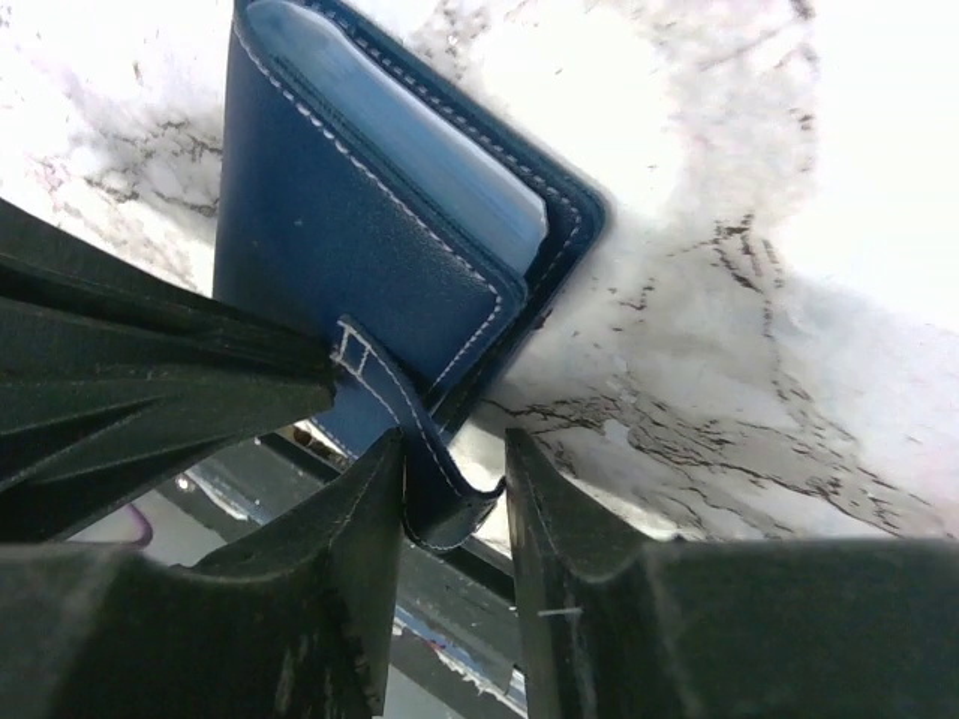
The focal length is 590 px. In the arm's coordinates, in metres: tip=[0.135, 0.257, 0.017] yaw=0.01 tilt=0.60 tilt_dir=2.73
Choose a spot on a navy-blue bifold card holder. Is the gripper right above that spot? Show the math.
Navy-blue bifold card holder: pixel (394, 225)
Where the gripper would land: (478, 421)
Gap right in the picture ≈ 0.001 m
Gap up in the picture ≈ 0.064 m
Picture right, in the arm's axes = (cos(yaw), sin(yaw)) = (cos(0.01), sin(0.01)) = (1.000, 0.010)
Picture up, in the arm's axes = (-sin(yaw), cos(yaw)) = (-0.010, 1.000)
Move = gap right · picture right + gap up · picture up = 0.001 · (1.000, 0.010) + 0.064 · (-0.010, 1.000) = (0.000, 0.064) m
Target = tip + move = (0.135, 0.257) + (0.000, 0.064) = (0.135, 0.321) m
Distance to move = √(0.000² + 0.064²) = 0.064 m
Lined up (within 0.02 m)? 0.064 ≥ 0.02, so no
